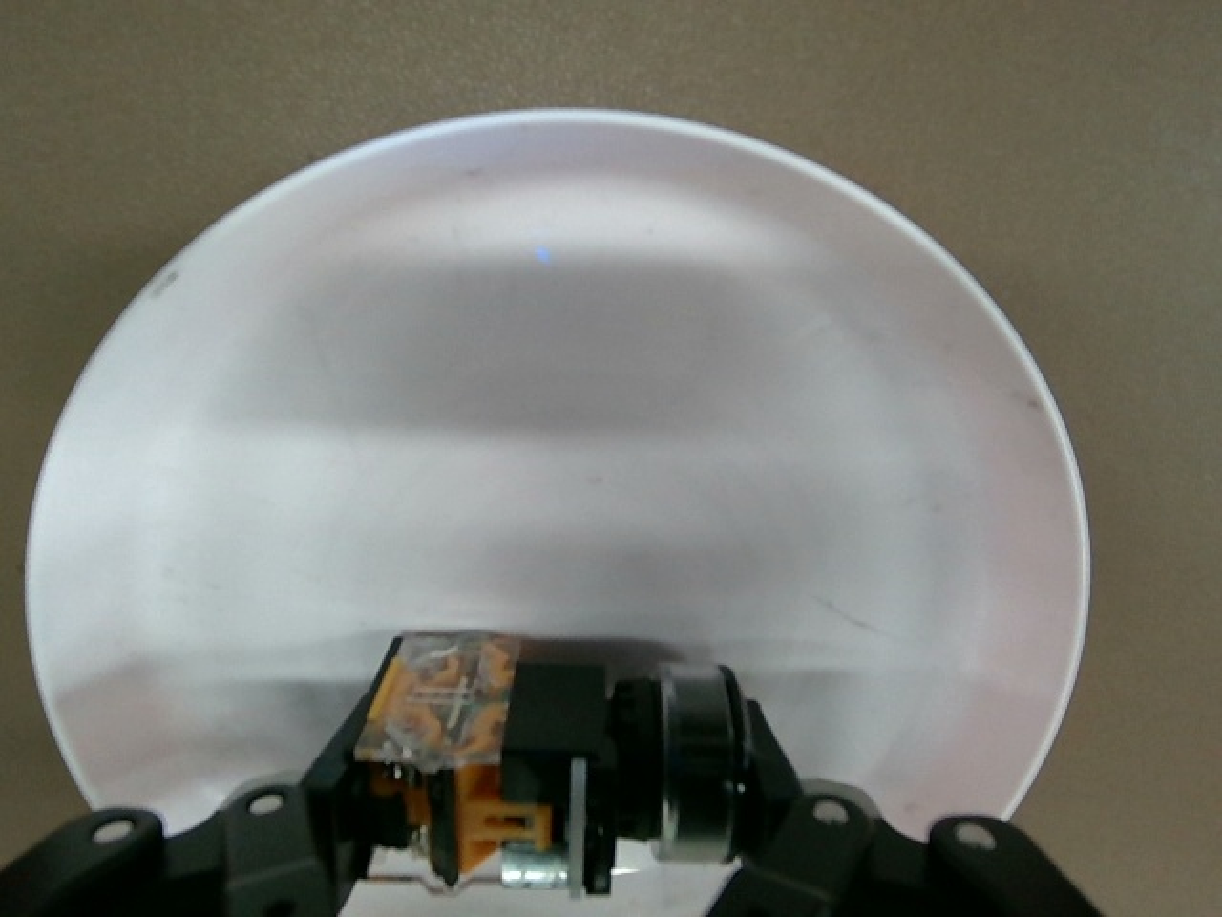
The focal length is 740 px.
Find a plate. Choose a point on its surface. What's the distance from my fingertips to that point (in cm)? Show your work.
Where the fingertips would meet: pixel (567, 731), depth ~ 16.4 cm
Plate: pixel (613, 383), depth ~ 13.4 cm
Forward = object depth - fingertip depth = 13.4 - 16.4 = -3.0 cm
Right of the fingertips ~ 1.0 cm
Down from the fingertips ~ -7.4 cm
Distance = sqrt(forward**2 + right**2 + down**2) = sqrt((-3.0)**2 + 1.0**2 + (-7.4)**2) = 8.0 cm
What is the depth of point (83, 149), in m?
0.119
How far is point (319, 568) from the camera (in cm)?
14.2
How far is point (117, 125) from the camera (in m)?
0.118
